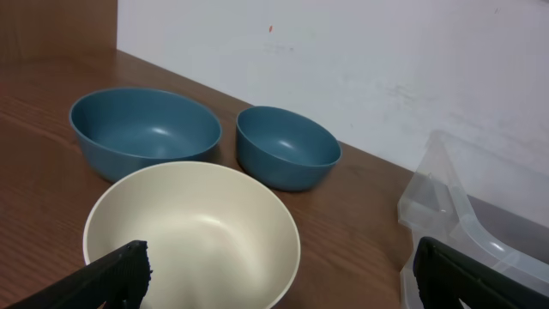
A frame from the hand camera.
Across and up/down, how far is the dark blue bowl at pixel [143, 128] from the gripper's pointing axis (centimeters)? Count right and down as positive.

[-19.6, 7.3]

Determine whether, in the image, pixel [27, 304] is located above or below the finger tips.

below

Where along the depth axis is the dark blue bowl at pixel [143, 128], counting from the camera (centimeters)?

41.0

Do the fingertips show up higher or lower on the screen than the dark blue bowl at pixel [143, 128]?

lower

